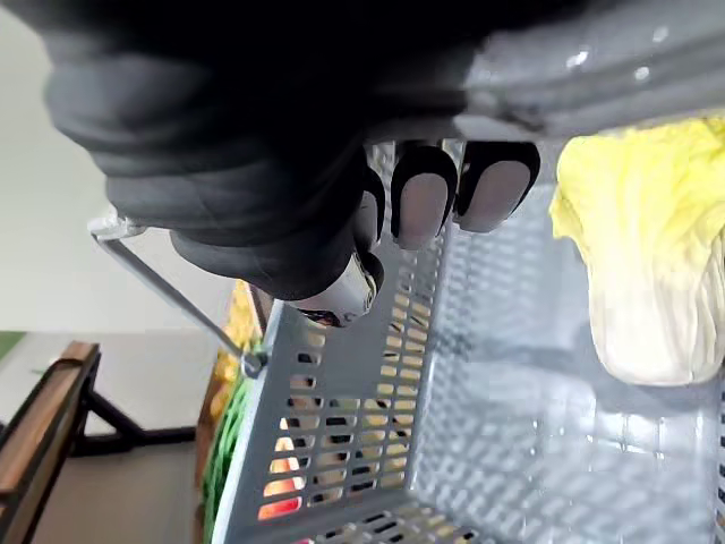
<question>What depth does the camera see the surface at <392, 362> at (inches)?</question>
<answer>11.5</answer>
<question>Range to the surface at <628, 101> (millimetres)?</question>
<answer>64</answer>
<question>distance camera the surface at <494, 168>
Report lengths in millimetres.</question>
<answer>90</answer>
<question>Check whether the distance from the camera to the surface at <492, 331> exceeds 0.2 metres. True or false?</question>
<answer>true</answer>
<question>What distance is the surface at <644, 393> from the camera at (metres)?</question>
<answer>0.217</answer>
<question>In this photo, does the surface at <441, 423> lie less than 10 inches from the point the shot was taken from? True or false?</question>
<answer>false</answer>
